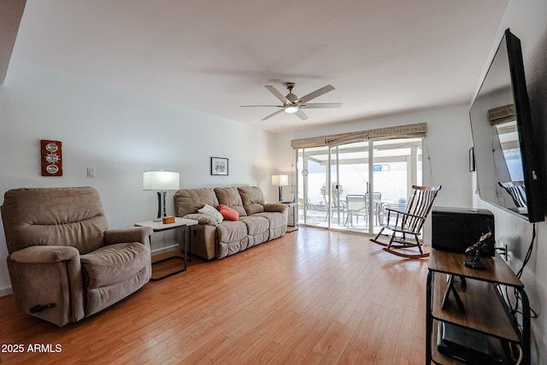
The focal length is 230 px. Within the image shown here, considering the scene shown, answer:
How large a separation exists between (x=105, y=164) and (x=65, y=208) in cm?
85

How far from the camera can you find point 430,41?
2.03 meters

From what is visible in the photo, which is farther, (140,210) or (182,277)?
(140,210)

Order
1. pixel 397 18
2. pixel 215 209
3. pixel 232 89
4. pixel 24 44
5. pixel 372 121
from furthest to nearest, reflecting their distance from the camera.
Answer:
pixel 372 121
pixel 215 209
pixel 232 89
pixel 24 44
pixel 397 18

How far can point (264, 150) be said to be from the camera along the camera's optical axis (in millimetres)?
5633

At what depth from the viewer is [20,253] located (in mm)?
1788

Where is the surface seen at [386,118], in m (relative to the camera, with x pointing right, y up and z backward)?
(2.21, 1.25, -4.41)

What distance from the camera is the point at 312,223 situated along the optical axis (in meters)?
5.62

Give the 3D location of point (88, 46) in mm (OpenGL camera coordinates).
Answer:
(-1721, 1264, -2100)

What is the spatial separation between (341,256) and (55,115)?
13.5 feet

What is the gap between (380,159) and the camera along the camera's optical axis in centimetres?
456

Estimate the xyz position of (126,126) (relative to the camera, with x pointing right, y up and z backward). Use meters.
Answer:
(-2.09, 0.79, -3.21)

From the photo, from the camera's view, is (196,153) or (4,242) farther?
(196,153)

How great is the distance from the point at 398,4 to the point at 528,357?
213 cm

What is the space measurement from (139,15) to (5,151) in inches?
81.6

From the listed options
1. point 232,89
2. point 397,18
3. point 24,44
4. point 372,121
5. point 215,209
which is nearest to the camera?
point 397,18

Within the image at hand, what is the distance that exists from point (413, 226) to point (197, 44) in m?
3.72

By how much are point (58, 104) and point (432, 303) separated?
402 centimetres

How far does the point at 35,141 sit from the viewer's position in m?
2.49

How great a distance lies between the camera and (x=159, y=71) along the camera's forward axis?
2598mm

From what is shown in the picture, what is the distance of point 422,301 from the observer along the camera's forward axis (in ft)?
7.04

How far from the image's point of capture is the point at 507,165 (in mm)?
1139

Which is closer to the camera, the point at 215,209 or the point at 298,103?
the point at 298,103
